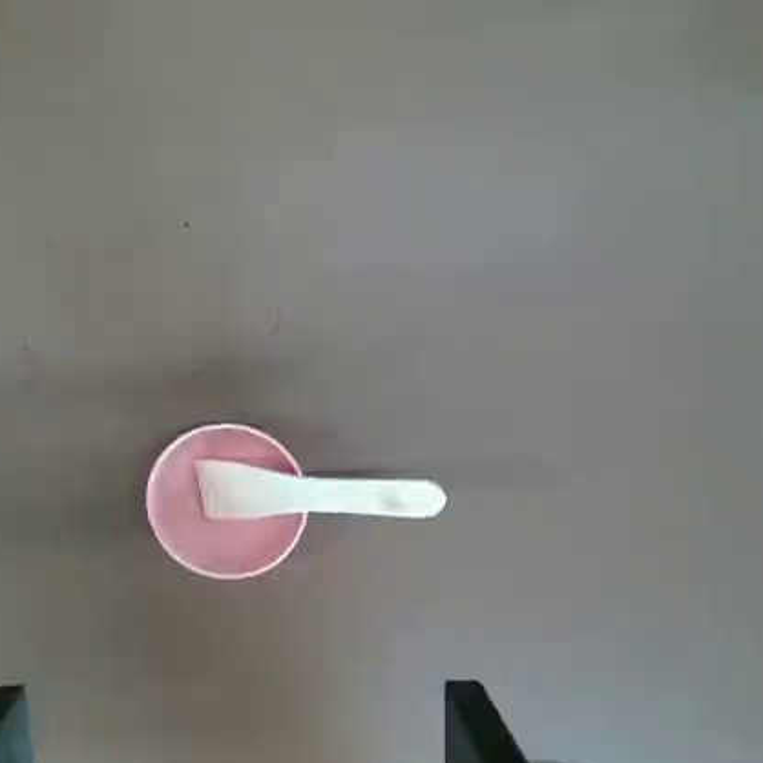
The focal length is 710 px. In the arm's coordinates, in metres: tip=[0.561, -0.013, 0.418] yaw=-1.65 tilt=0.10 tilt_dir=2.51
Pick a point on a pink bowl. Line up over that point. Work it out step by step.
Pink bowl: at (227, 544)
Going straight down, the gripper lands at: (300, 405)
Gap right in the picture ≈ -0.057 m
Gap up in the picture ≈ -0.106 m
Picture right, in the arm's axes = (cos(yaw), sin(yaw)) = (cos(-1.65), sin(-1.65)) = (-0.079, -0.997)
Picture up, in the arm's axes = (-sin(yaw), cos(yaw)) = (0.997, -0.079)
Move = gap right * picture right + gap up * picture up = -0.057 * (-0.079, -0.997) + (-0.106) * (0.997, -0.079) = (-0.101, 0.065) m
Goal = tip + move = (0.561, -0.013) + (-0.101, 0.065) = (0.460, 0.052) m
Distance to move = sqrt((-0.101)^2 + 0.065^2) = 0.120 m
Lined up already (within 0.02 m)? 0.120 >= 0.02, so no
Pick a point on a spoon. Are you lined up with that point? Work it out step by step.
Spoon: at (324, 493)
Going straight down, the gripper lands at: (300, 405)
Gap right in the picture ≈ 0.019 m
Gap up in the picture ≈ -0.053 m
Picture right, in the arm's axes = (cos(yaw), sin(yaw)) = (cos(-1.65), sin(-1.65)) = (-0.079, -0.997)
Picture up, in the arm's axes = (-sin(yaw), cos(yaw)) = (0.997, -0.079)
Move = gap right * picture right + gap up * picture up = 0.019 * (-0.079, -0.997) + (-0.053) * (0.997, -0.079) = (-0.054, -0.015) m
Goal = tip + move = (0.561, -0.013) + (-0.054, -0.015) = (0.507, -0.028) m
Distance to move = sqrt((-0.054)^2 + (-0.015)^2) = 0.056 m
Lined up (within 0.02 m)? 0.056 >= 0.02, so no
